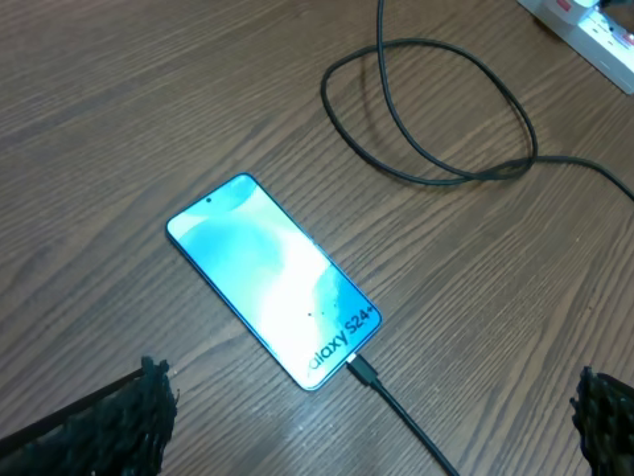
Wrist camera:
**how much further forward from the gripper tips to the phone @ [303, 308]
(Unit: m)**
approximately 0.178m

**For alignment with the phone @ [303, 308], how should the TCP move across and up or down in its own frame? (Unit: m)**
left by 0.053m; down by 0.104m

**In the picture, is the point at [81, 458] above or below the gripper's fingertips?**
below

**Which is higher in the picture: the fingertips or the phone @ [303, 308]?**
the phone @ [303, 308]

